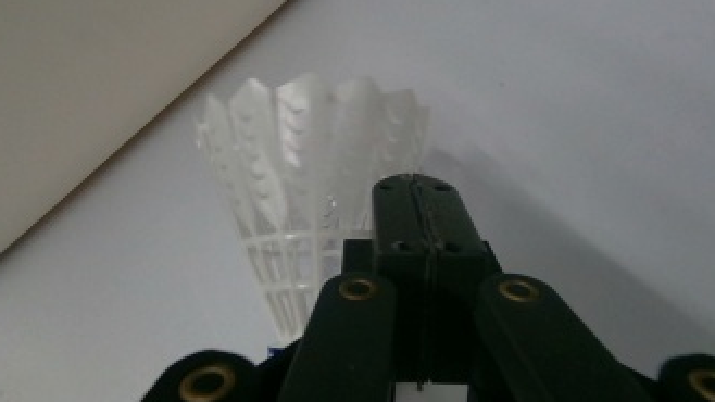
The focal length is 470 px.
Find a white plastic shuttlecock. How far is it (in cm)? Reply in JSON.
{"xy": [303, 140], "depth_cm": 11.3}
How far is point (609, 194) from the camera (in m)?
0.119
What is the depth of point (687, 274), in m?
0.104
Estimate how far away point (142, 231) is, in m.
0.182
